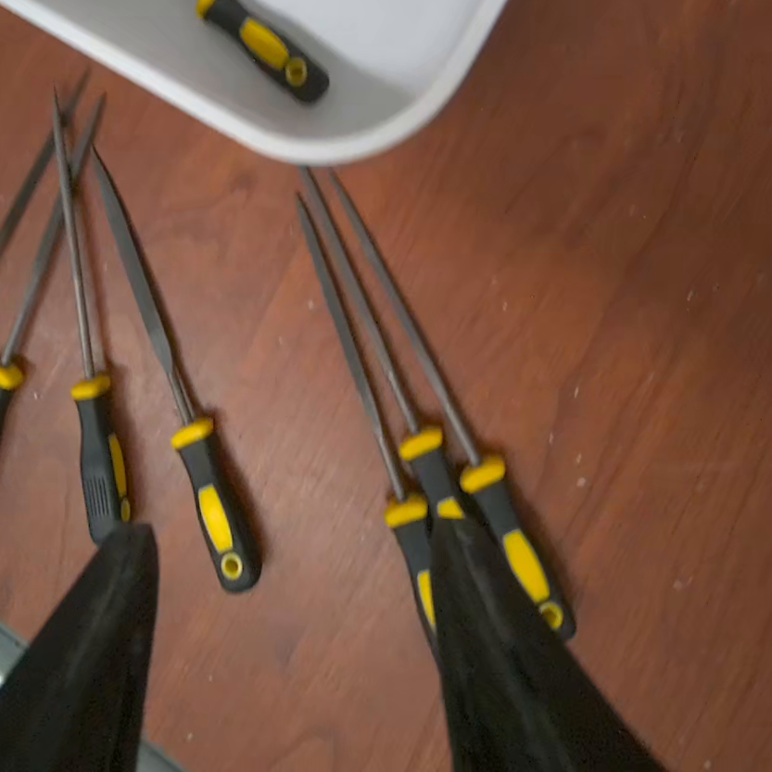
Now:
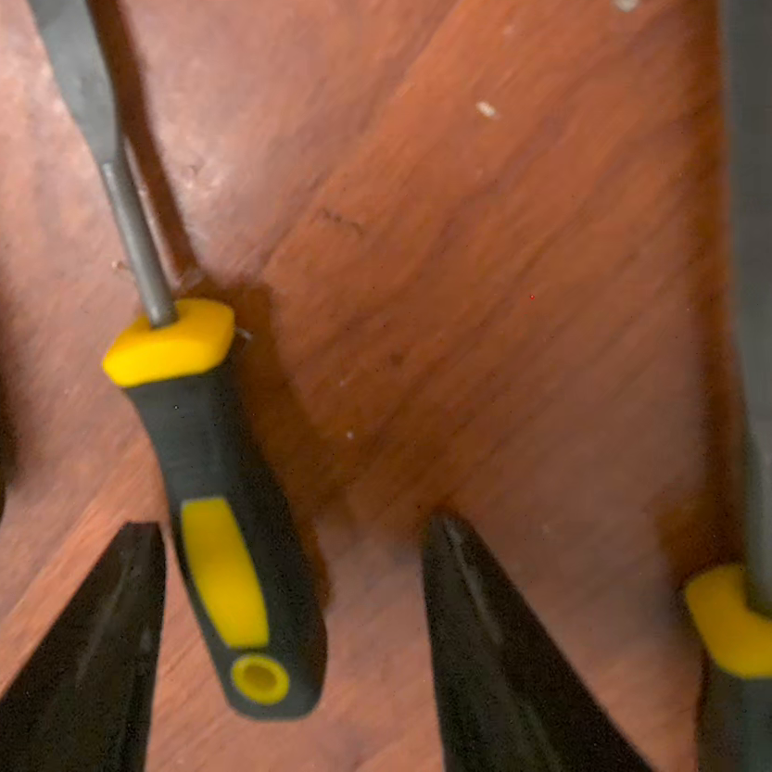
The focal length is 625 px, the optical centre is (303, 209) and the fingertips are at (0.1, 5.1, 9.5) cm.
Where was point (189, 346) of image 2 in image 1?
[198, 429]
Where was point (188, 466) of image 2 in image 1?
[199, 473]
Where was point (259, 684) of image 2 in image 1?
[232, 569]
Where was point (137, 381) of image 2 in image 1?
[181, 445]
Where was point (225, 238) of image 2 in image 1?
[208, 395]
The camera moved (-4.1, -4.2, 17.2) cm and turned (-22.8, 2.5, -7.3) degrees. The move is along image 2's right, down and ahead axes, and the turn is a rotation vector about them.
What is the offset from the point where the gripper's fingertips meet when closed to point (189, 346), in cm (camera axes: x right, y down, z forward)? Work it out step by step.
Match in image 1: (198, 429)
Lens distortion: small, but non-square pixels can throw off triangulation
Depth ~ 7.8 cm
Right of the camera = (x - centre x) * depth / focal length = (189 - 303) * 7.8 / 625 = -1.4 cm
Down from the camera = (y - centre y) * depth / focal length = (346 - 209) * 7.8 / 625 = 1.7 cm
From the fingertips = (right, down, depth) - fingertips = (-1.4, 1.7, 7.8) - (0.1, 5.1, 9.5) = (-1.5, -3.4, -1.7) cm
Between the fingers? no
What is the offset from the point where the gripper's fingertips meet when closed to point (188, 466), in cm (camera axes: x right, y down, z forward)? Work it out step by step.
Match in image 1: (199, 473)
Lens distortion: small, but non-square pixels can throw off triangulation
Depth ~ 8.2 cm
Right of the camera ~ -1.5 cm
Down from the camera ~ 3.1 cm
From the fingertips = (right, down, depth) - fingertips = (-1.5, 3.1, 8.2) - (0.1, 5.1, 9.5) = (-1.6, -2.0, -1.3) cm
Between the fingers? no
